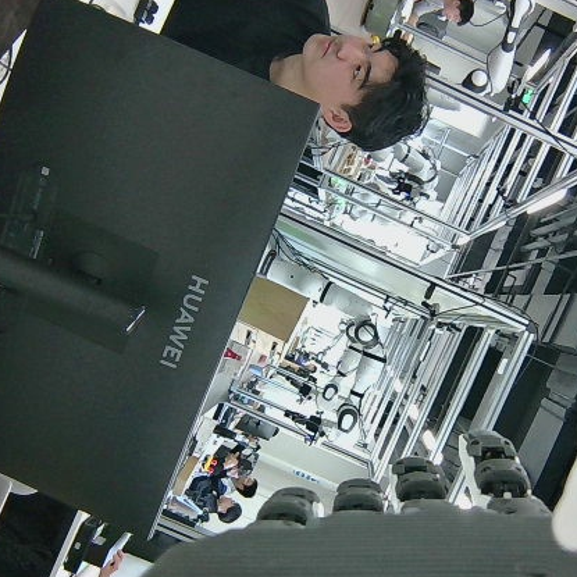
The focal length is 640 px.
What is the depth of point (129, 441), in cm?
72.7
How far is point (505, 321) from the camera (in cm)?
227.6
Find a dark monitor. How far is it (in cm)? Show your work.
Pixel: (168, 150)
Edges: (14, 478), (182, 46)
Apparent size = sqrt((182 - 14)^2 + (478 - 46)^2) = 464 px
Real size: about 52.3 cm
Distance from the camera = focal length * real size / apparent size = 640 * 52.3 / 464 = 72.1 cm
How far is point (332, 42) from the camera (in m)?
1.238
